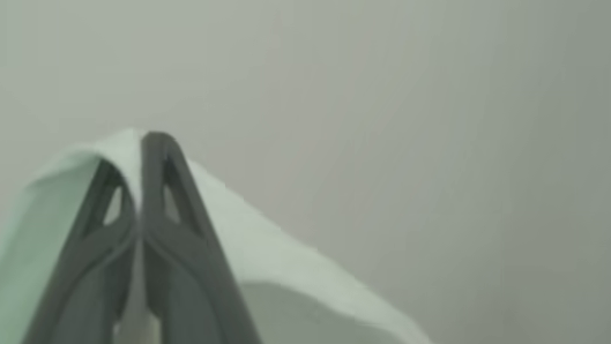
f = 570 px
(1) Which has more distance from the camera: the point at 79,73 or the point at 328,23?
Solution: The point at 328,23.
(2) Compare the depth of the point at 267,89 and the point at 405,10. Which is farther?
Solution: The point at 405,10.
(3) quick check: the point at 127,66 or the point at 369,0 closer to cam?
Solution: The point at 127,66.
